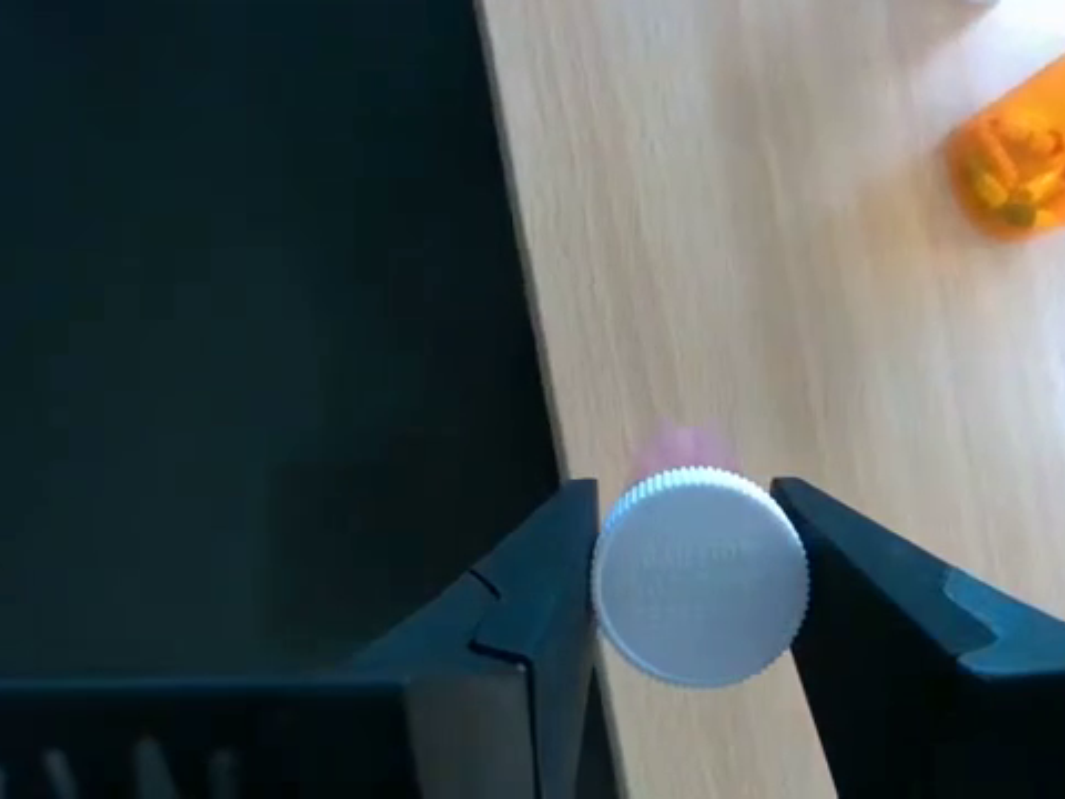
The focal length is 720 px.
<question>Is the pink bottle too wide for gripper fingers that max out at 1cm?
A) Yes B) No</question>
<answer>A</answer>
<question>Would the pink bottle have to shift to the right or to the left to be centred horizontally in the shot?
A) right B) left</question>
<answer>B</answer>
